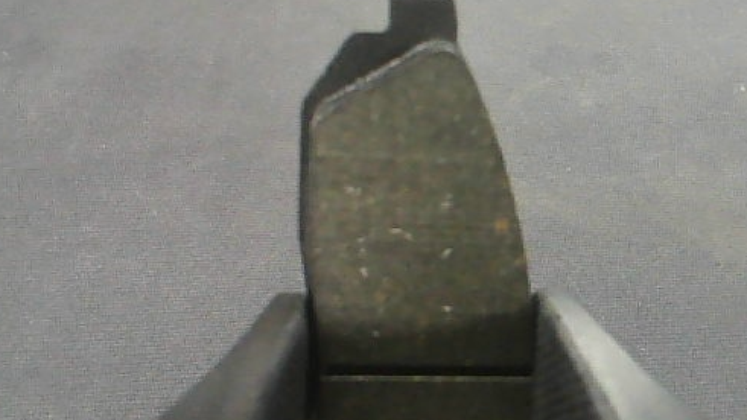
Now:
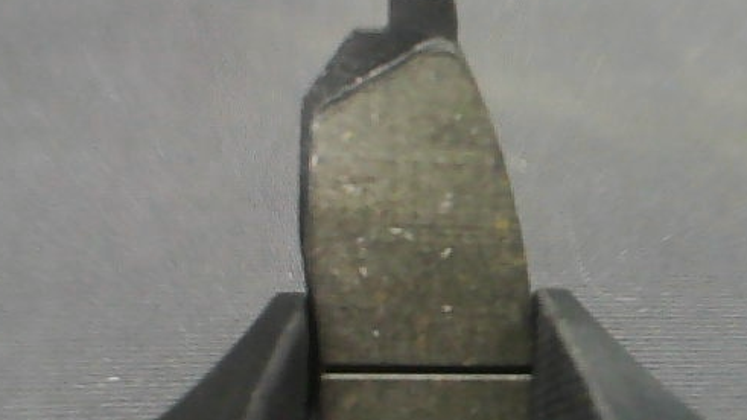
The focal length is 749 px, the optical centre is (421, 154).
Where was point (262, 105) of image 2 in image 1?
[281, 213]
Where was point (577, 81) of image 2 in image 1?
[551, 184]
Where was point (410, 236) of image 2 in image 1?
moved
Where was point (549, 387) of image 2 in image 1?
on the gripper
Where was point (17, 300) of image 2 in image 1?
[64, 378]
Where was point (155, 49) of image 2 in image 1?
[193, 175]
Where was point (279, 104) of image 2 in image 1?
[296, 212]
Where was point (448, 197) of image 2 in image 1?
moved
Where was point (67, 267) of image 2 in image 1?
[110, 348]
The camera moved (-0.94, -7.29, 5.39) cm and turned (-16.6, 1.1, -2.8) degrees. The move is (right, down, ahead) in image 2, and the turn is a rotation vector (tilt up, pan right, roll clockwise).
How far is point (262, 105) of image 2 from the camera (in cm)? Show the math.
Same point in image 1: (281, 213)
Lens distortion: small
With the camera's turn undone = (281, 213) rotated by (16.6, -1.1, 2.8) degrees = (266, -14)
Shift in y = -14 - 105 = -119 px
Pixels from centre = -14 - 154 = -168 px
Depth = (focal length * move down - pixels from centre * move ahead) / shift = (749 * (-7.29) - (-168) * 5.39) / (-119) = (-5460.21 - (-905.52)) / (-119) = -4554.69 / (-119) = 38.3 cm
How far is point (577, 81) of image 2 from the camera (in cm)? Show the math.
Same point in image 1: (551, 184)
Lens distortion: small
With the camera's turn undone = (551, 184) rotated by (16.6, -1.1, 2.8) degrees = (544, -30)
Shift in y = -30 - 81 = -111 px
Pixels from centre = -30 - 154 = -184 px
Depth = (focal length * move down - pixels from centre * move ahead) / shift = (749 * (-7.29) - (-184) * 5.39) / (-111) = (-5460.21 - (-991.76)) / (-111) = -4468.45 / (-111) = 40.3 cm
